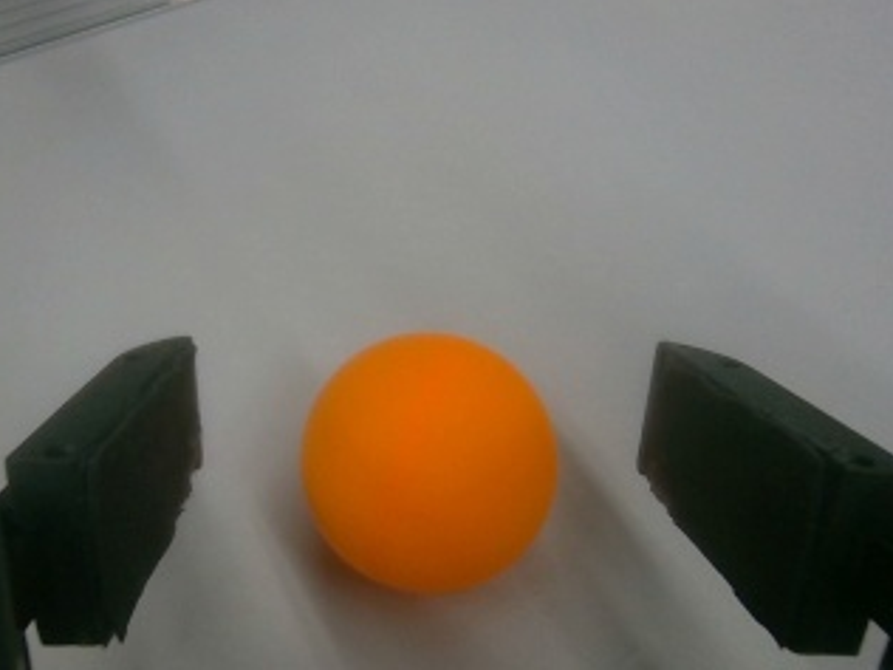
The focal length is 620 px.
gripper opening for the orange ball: 38 mm.
